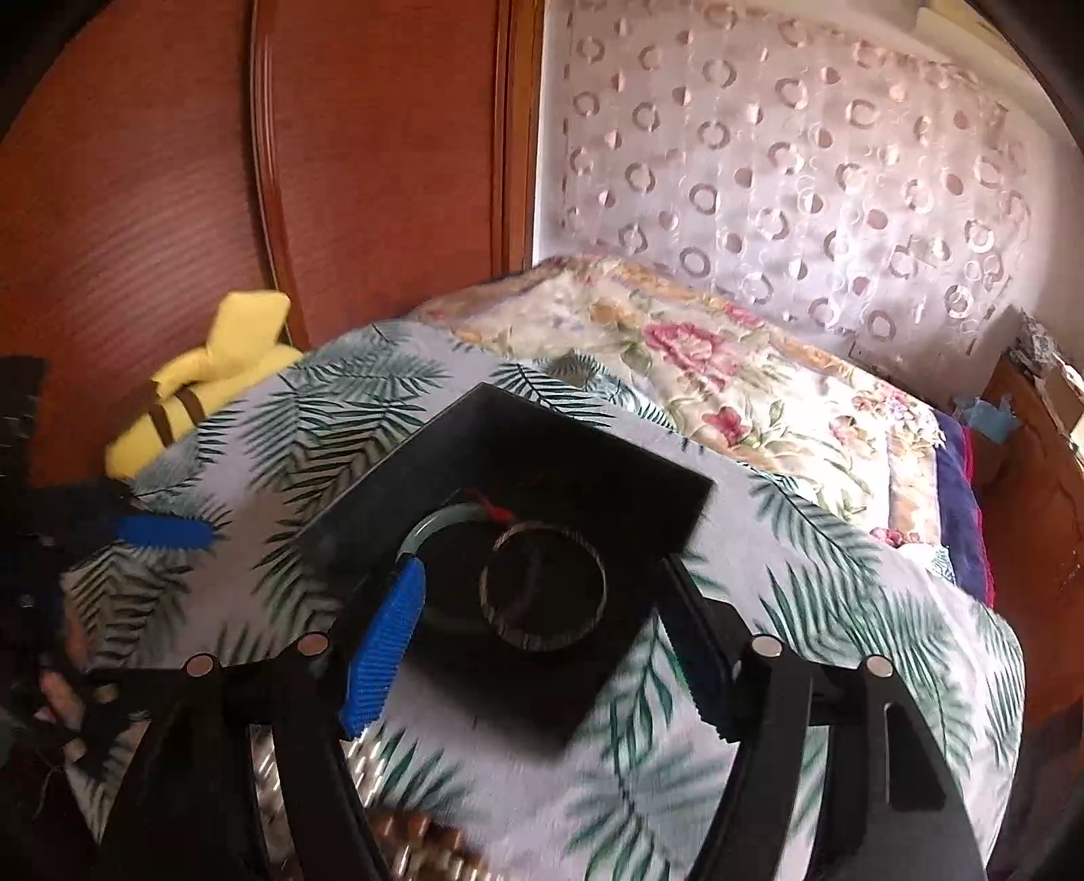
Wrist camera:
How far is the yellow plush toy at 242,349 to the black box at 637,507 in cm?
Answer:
58.0 centimeters.
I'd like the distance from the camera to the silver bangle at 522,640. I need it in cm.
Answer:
17.3 centimeters.
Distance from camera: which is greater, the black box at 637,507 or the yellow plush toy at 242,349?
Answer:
The yellow plush toy.
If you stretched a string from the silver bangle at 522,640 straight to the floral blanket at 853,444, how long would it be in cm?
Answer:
89.5 centimeters.
